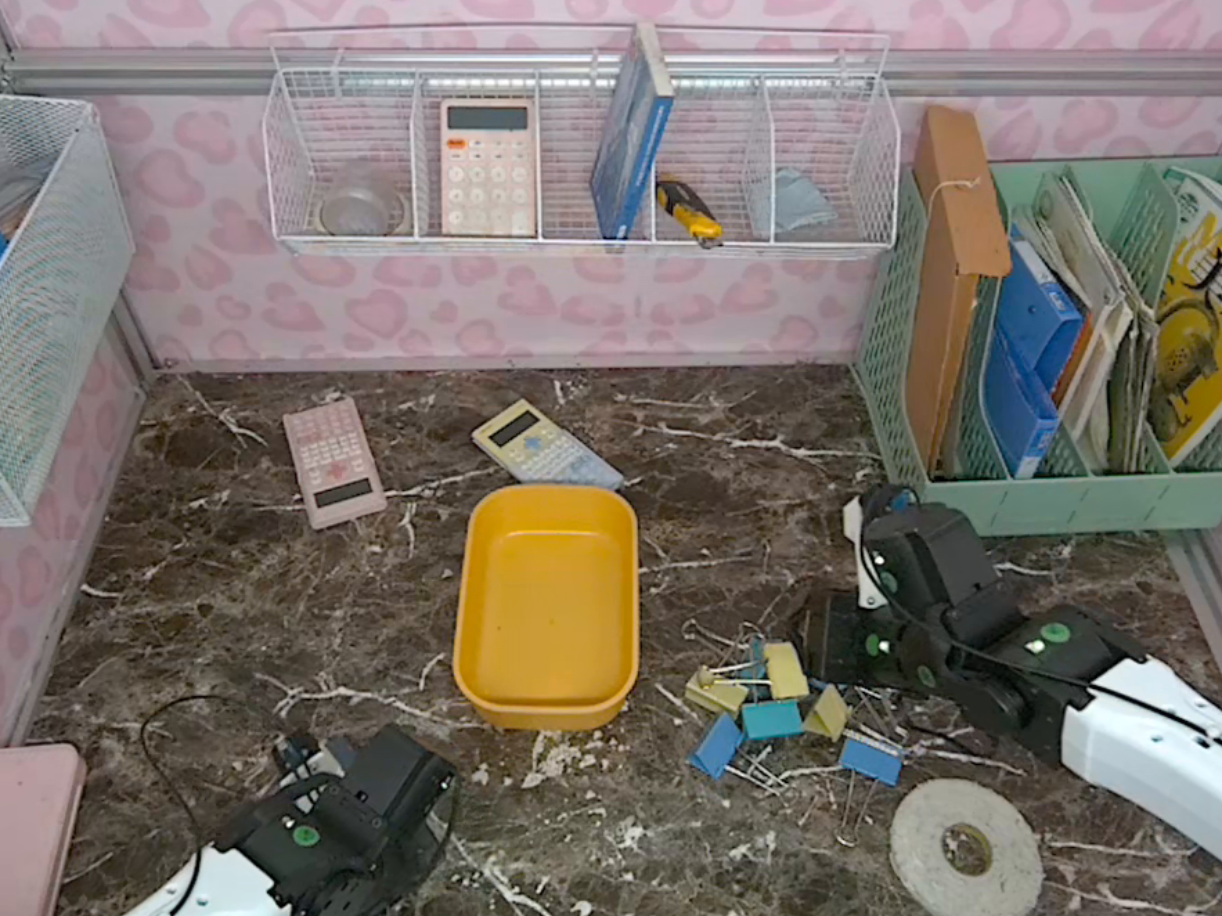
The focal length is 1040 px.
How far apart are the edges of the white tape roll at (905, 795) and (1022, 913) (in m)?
0.120
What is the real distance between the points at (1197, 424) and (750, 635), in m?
0.505
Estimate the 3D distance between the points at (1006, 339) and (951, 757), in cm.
40.4
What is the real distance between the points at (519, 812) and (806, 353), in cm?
65.9
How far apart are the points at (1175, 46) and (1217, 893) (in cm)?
75.5
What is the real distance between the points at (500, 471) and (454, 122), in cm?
37.2
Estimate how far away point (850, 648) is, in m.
0.739
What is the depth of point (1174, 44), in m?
0.977
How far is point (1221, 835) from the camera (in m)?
0.498
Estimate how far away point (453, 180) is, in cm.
96.4
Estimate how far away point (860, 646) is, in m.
0.733
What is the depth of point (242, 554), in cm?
107.1
